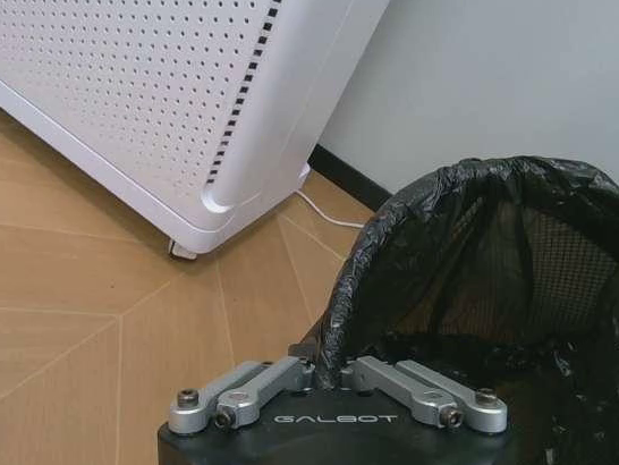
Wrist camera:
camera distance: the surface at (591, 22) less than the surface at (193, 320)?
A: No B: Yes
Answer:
A
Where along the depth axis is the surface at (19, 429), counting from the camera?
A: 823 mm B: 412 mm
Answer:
B
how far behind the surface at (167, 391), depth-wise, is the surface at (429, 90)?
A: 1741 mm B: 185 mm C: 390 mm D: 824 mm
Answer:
C
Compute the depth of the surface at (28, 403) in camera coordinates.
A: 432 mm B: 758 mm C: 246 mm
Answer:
A
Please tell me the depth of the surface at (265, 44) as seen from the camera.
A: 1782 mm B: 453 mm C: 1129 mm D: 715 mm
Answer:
B
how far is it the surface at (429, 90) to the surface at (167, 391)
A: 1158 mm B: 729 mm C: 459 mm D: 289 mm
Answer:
B
